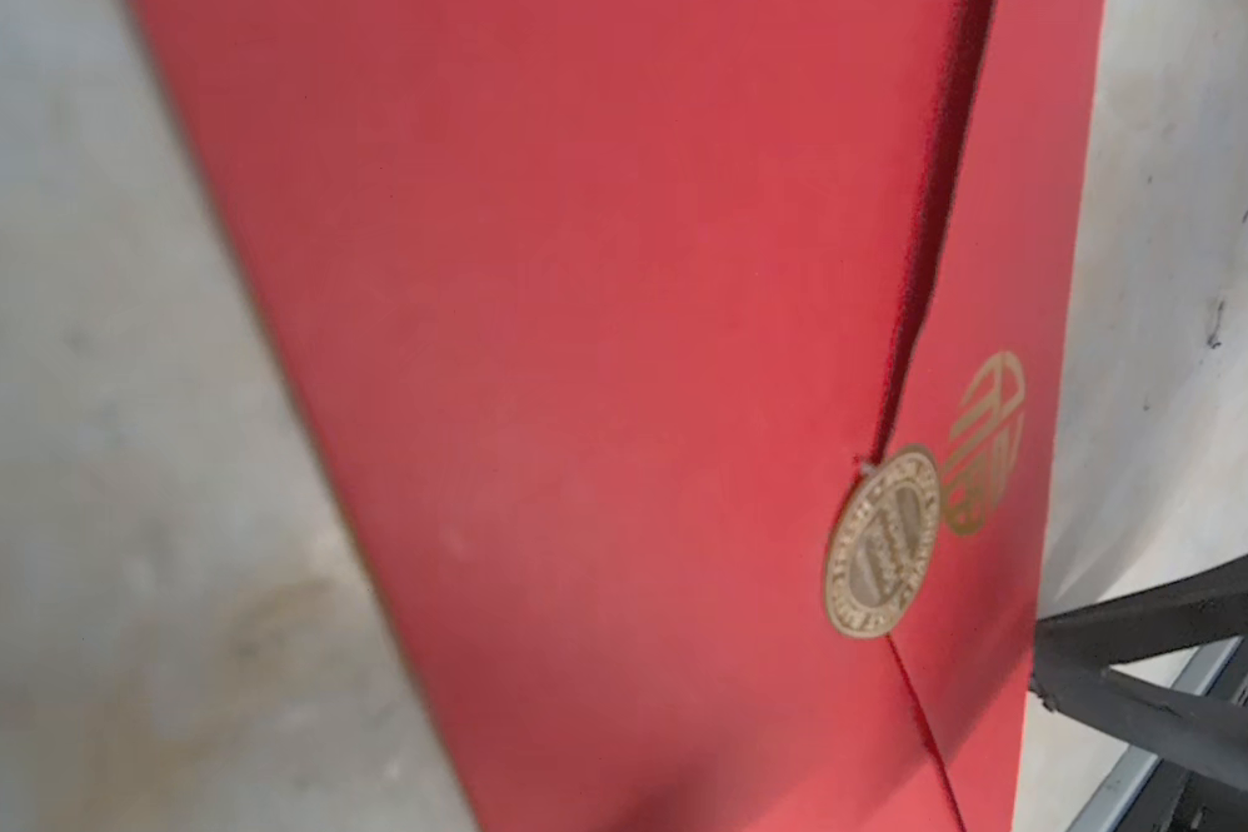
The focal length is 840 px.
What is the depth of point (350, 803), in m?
0.063
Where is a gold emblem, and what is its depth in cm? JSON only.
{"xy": [880, 547], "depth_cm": 10.8}
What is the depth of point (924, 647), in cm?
13.0
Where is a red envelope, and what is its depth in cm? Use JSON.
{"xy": [622, 41], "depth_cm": 5.8}
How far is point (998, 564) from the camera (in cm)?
14.1
